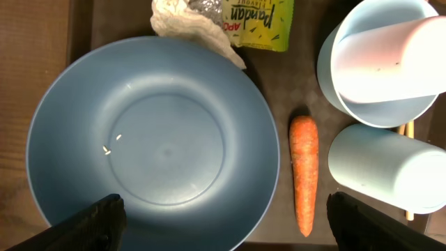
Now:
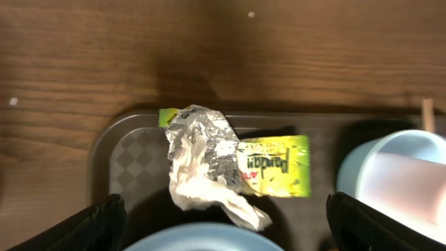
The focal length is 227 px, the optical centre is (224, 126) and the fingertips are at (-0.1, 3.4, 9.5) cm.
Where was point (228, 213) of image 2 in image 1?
[206, 41]
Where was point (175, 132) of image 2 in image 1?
out of view
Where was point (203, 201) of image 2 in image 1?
[184, 23]
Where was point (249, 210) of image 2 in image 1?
[226, 40]
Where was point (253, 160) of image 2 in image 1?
[237, 11]
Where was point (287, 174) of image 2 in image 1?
[269, 29]
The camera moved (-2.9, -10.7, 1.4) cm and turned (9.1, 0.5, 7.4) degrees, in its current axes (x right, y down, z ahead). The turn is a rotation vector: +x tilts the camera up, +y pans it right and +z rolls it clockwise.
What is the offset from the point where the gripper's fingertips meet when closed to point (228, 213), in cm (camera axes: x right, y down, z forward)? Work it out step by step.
Same point in image 1: (206, 41)
Lens distortion: small
Without the rotation = (206, 41) rotated by (-9.1, -0.5, -7.4) degrees = (197, 83)
Disparity in y = 83 - 213 = -130 px
Pixels from centre = 83 - 126 = -43 px
Depth = (focal length * move down - pixels from centre * move ahead) / disparity = (227 * (-10.7) - (-43) * 1.4) / (-130) = (-2428.9 - (-60.2)) / (-130) = -2368.7 / (-130) = 18.2 cm
Right of the camera = (x - centre x) * depth / focal length = (228 - 224) * 18.2 / 227 = 0.3 cm
Down from the camera = (y - centre y) * depth / focal length = (213 - 126) * 18.2 / 227 = 7.0 cm
Offset = (right, down, depth) - fingertips = (0.3, 7.0, 18.2) - (-0.1, 3.4, 9.5) = (0.4, 3.6, 8.7) cm
If I closed now, would that point be between the fingertips? no
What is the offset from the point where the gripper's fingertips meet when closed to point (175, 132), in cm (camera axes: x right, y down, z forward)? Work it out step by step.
Same point in image 1: out of view, so can't triangulate
Depth ~ 17.5 cm
Right of the camera = (x - centre x) * depth / focal length = (175 - 224) * 17.5 / 227 = -3.8 cm
Down from the camera = (y - centre y) * depth / focal length = (132 - 126) * 17.5 / 227 = 0.5 cm
Offset = (right, down, depth) - fingertips = (-3.8, 0.5, 17.5) - (-0.1, 3.4, 9.5) = (-3.7, -2.9, 8.0) cm
If I closed now, would that point be between the fingertips? no
